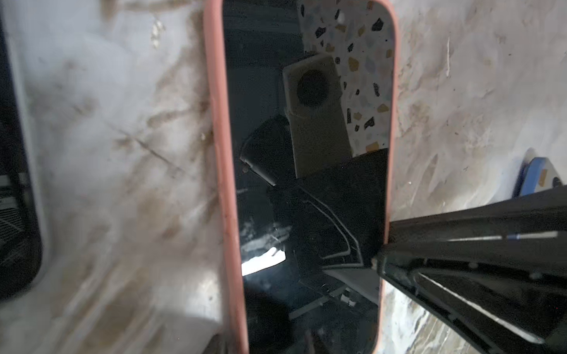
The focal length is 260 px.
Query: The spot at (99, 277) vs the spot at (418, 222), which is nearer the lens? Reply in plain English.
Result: The spot at (99, 277) and the spot at (418, 222) differ in depth, and the closer of them is the spot at (99, 277).
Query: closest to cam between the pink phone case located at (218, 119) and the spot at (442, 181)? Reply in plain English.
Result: Measured from the camera, the closer of the pink phone case located at (218, 119) and the spot at (442, 181) is the pink phone case located at (218, 119).
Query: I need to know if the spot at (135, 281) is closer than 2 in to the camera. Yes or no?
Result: No
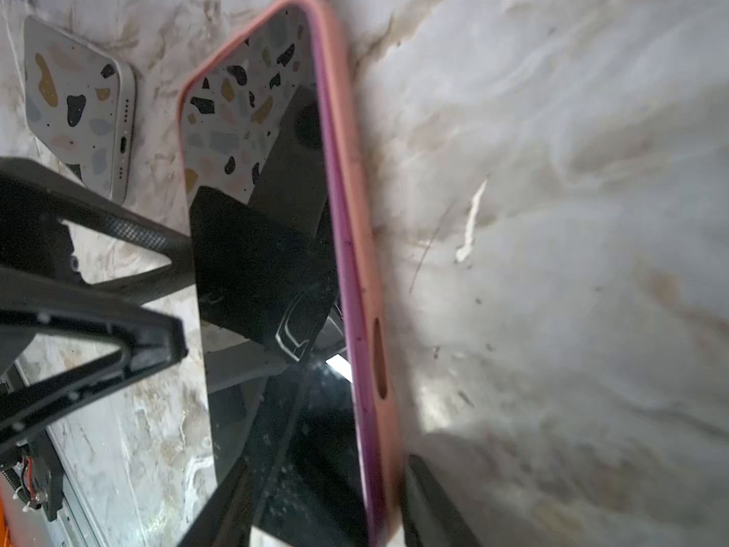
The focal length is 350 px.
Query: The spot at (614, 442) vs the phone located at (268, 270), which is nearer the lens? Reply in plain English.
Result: The spot at (614, 442) and the phone located at (268, 270) differ in depth, and the closer of them is the spot at (614, 442).
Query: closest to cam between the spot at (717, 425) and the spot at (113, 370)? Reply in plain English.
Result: Measured from the camera, the closer of the spot at (717, 425) and the spot at (113, 370) is the spot at (717, 425).
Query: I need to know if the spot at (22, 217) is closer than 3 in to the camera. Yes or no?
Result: No
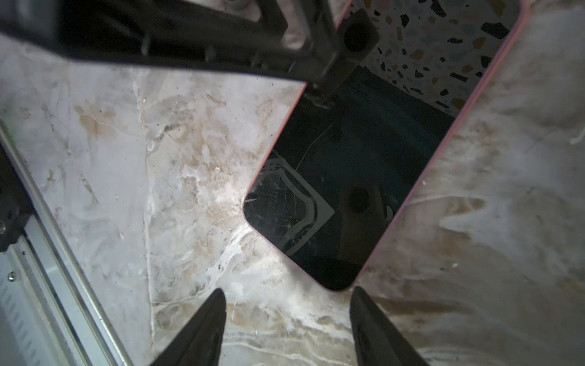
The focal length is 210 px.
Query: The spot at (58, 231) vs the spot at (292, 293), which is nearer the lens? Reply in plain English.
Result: The spot at (58, 231) and the spot at (292, 293) differ in depth, and the closer of them is the spot at (292, 293).
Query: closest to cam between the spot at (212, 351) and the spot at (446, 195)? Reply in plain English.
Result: Measured from the camera, the closer of the spot at (212, 351) and the spot at (446, 195) is the spot at (212, 351).
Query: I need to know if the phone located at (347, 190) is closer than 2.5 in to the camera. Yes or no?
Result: No
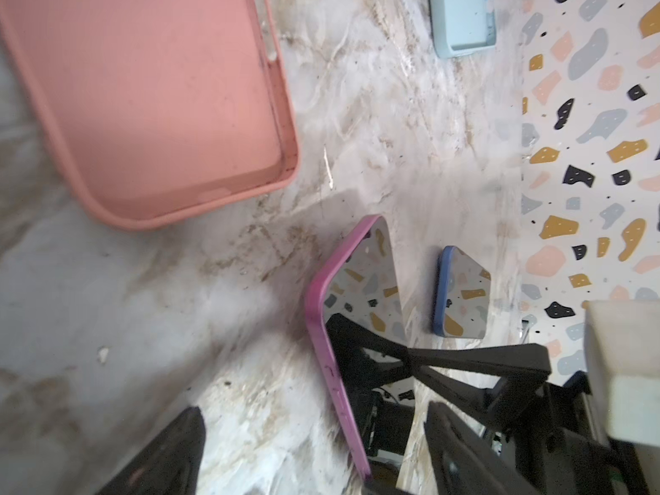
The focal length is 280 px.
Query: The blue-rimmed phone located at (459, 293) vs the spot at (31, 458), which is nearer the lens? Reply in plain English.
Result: The blue-rimmed phone located at (459, 293) and the spot at (31, 458) differ in depth, and the closer of them is the spot at (31, 458).
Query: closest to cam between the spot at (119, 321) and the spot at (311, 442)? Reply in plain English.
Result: Measured from the camera, the closer of the spot at (119, 321) and the spot at (311, 442) is the spot at (119, 321).
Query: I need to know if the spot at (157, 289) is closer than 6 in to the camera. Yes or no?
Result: Yes
